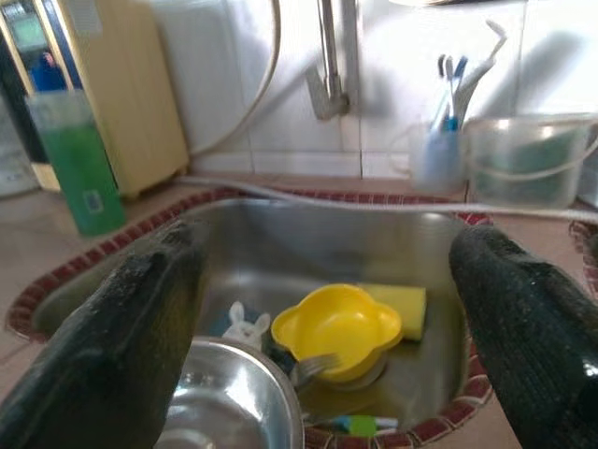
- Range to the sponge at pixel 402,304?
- 483 mm
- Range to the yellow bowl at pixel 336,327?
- 441 mm
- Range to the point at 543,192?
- 370 mm
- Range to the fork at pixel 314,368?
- 394 mm
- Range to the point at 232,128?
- 624 mm
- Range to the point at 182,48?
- 612 mm
